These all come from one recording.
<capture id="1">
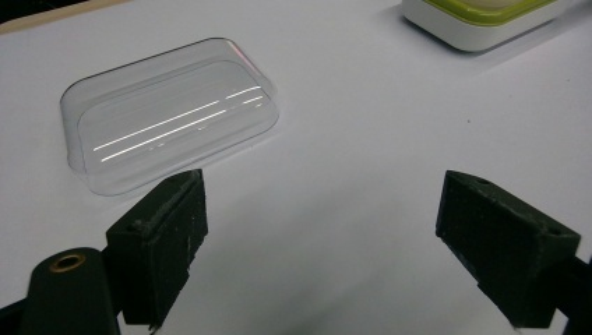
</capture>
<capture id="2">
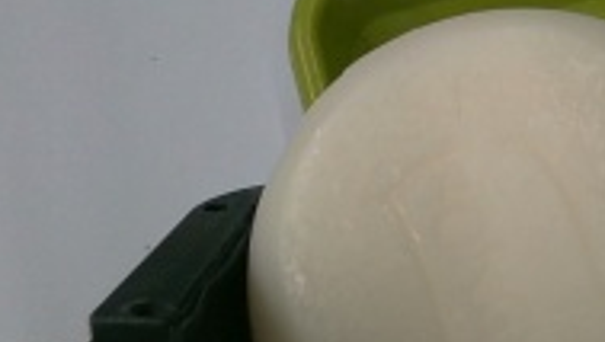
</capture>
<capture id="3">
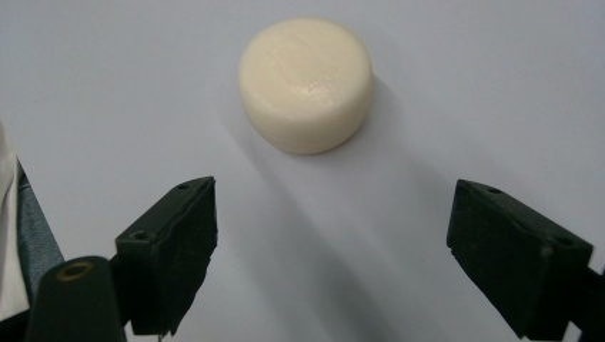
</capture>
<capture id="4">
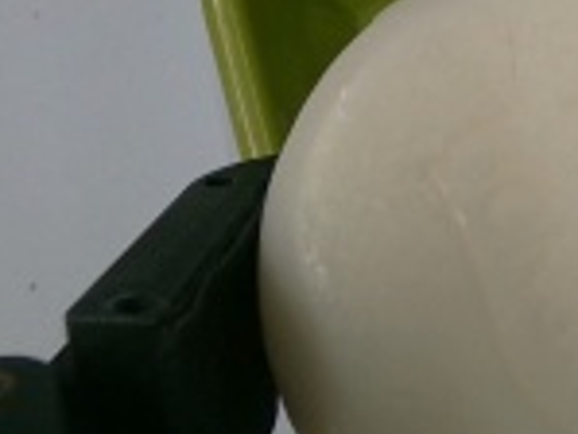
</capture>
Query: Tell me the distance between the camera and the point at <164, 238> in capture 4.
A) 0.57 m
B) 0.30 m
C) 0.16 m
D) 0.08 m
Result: D)
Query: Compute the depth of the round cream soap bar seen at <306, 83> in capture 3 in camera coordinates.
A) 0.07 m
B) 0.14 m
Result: B)
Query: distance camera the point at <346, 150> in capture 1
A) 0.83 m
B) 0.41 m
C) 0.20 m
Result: C)
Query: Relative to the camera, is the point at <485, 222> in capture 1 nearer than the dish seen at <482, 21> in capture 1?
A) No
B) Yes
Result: B)
